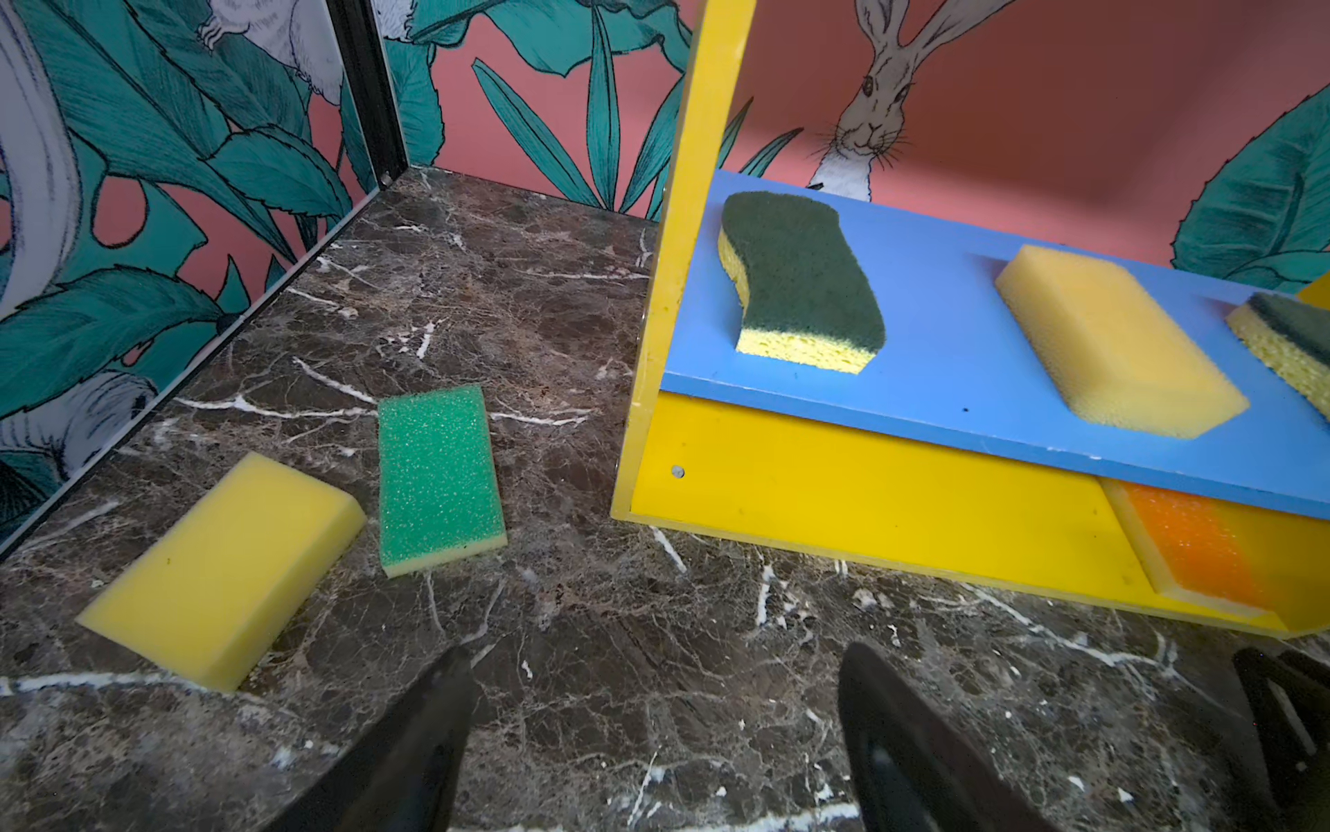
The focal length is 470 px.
Q1. Seen from the wrist camera, is moving the smooth yellow foam block at pixel x=201, y=604 toward the yellow sponge at pixel x=1133, y=374 a move to the right or to the left?
A1. Right.

Q2. Taking the bright green sponge at pixel x=440, y=512 as the fixed target, in which direction, right or left, must the smooth yellow foam block at pixel x=201, y=604 travel within the frame?
A2. Right.

Q3. With the smooth yellow foam block at pixel x=201, y=604 as the fixed target, is the yellow sponge at pixel x=1133, y=374 moved down or up in the image?
A3. Down.

Q4. Does the yellow sponge at pixel x=1133, y=374 need to move down or up in the image so that it reaches the bright green sponge at pixel x=440, y=512?
A4. Down.

